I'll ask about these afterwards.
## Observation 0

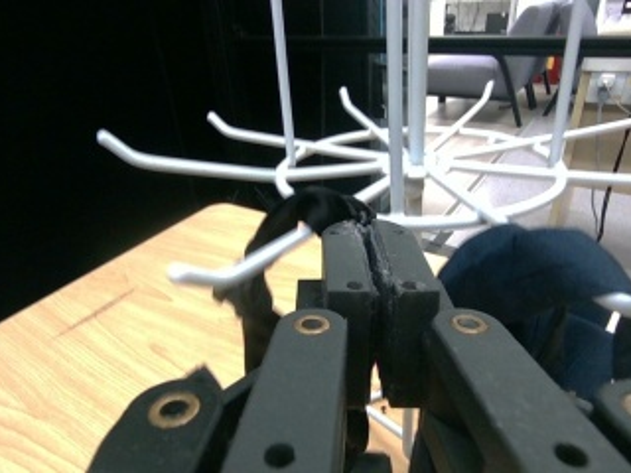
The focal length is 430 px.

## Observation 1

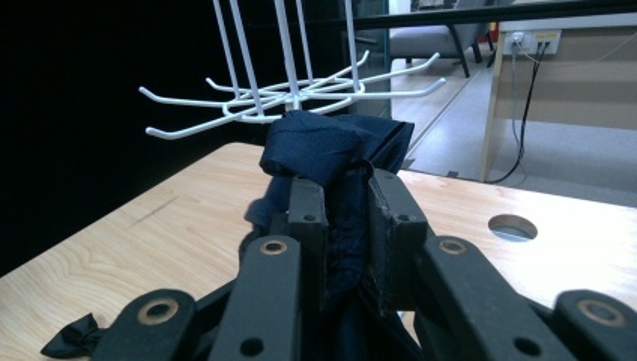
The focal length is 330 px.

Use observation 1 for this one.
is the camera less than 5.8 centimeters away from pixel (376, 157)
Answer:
No
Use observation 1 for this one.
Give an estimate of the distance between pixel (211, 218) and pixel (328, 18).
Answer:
111 centimeters
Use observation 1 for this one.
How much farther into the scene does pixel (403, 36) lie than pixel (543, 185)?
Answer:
145 centimeters
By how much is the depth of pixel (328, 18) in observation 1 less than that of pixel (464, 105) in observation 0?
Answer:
229 centimeters
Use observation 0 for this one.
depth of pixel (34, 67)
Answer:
96 centimeters
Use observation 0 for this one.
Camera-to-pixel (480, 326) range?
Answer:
7 centimeters
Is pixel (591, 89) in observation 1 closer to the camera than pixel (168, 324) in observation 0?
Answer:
No
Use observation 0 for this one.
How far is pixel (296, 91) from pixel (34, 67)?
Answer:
69 centimeters
